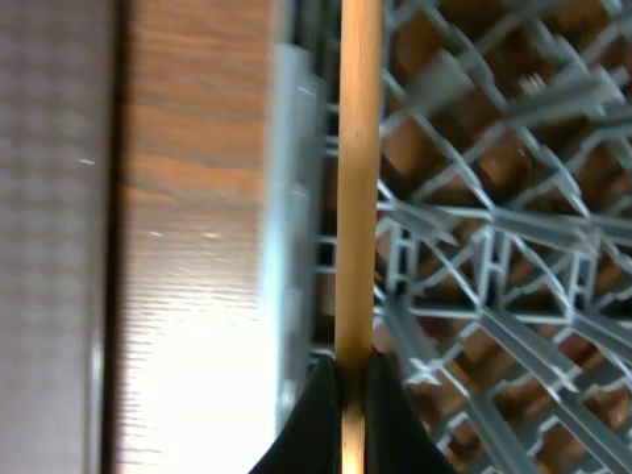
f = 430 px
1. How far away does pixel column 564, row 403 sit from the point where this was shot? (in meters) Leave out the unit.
0.238
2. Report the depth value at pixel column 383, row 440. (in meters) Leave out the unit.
0.065
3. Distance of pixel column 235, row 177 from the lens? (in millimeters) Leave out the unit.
238
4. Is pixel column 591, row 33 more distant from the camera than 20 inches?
No.
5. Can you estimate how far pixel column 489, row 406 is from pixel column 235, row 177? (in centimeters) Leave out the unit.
18.8
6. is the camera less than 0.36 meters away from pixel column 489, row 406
Yes.
